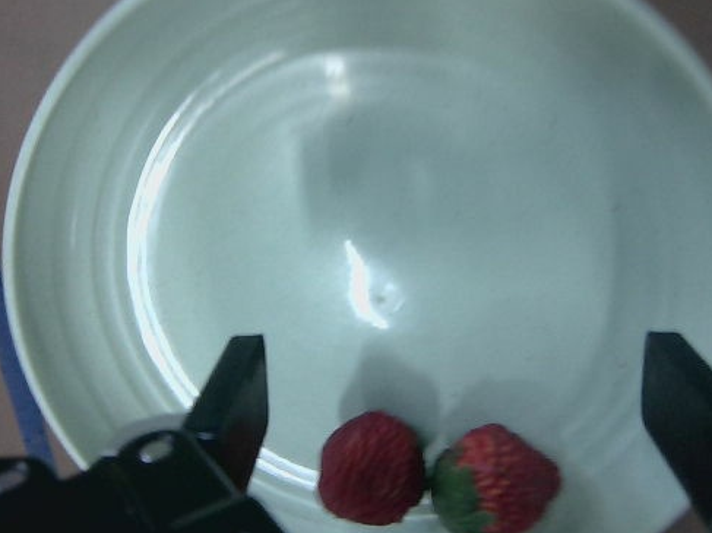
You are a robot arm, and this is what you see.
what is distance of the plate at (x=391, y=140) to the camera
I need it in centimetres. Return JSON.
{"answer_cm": 17.8}
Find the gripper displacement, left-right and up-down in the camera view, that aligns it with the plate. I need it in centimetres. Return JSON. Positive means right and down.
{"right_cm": -1.6, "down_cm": -4.7}
